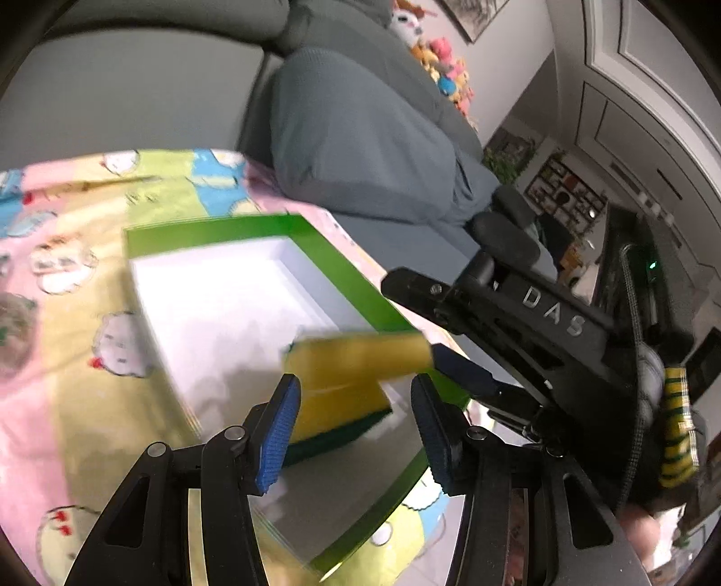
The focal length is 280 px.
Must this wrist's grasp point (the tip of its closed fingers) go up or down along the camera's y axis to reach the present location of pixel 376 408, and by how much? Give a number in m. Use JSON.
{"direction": "down", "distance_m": 0.033}

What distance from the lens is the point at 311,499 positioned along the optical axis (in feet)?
0.55

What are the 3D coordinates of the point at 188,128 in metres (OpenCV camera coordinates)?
(-0.332, -0.355, 0.385)

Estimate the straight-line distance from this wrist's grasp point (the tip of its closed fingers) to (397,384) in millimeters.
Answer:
167

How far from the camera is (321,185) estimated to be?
478 millimetres

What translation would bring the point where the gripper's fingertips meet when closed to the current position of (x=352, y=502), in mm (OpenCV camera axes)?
(-4, 116, 48)

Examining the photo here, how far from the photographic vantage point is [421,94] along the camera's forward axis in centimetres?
71.1

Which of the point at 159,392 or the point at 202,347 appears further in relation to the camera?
the point at 202,347

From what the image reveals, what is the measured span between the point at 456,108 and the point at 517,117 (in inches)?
147.14

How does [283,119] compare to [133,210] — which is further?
[283,119]

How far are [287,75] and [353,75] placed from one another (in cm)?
13.3

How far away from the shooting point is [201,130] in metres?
0.41

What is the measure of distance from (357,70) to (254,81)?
0.733 ft

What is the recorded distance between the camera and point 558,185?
10.830ft

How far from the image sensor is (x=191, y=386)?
0.18 meters

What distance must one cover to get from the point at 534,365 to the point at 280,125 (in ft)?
1.79

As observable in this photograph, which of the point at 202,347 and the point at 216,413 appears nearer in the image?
the point at 216,413

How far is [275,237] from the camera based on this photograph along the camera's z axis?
31.3 centimetres

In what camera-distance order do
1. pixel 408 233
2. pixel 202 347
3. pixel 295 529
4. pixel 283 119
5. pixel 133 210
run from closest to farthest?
pixel 295 529 < pixel 202 347 < pixel 133 210 < pixel 283 119 < pixel 408 233

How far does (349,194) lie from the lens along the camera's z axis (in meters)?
0.54

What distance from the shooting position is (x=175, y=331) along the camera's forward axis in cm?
20.8

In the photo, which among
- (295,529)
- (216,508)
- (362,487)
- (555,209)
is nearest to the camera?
(216,508)

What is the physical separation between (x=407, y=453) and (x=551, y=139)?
5083mm

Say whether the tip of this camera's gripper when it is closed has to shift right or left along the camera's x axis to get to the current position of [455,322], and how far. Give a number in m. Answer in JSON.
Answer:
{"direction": "right", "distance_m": 0.040}

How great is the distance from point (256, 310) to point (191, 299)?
7.0cm

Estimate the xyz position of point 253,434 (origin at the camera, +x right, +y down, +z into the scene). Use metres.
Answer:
(-0.033, 0.040, 0.077)

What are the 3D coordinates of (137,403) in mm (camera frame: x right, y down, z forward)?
(-166, 71, 151)
